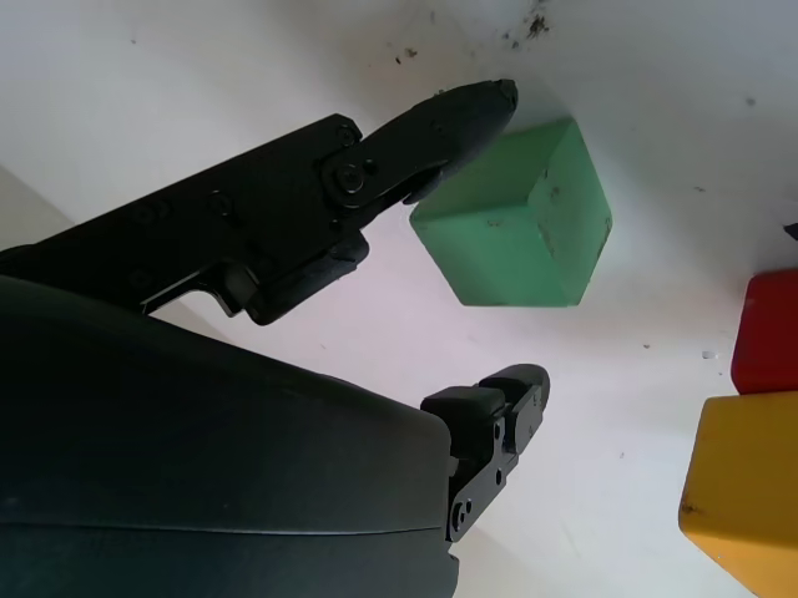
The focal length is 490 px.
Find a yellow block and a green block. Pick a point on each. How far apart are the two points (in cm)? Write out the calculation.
Yellow block: pixel (738, 511), depth ≈ 13.2 cm
Green block: pixel (516, 229), depth ≈ 15.3 cm
Offset in the image plane ≈ 9.8 cm
Depth offset = 15.3 - 13.2 = 2.1 cm
Straight-line distance = √(offset in the image plane² + depth offset²) = √(9.8² + 2.1²) = 10.0 cm
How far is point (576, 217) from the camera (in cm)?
16.6
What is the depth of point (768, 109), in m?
0.136
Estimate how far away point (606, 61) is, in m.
0.147
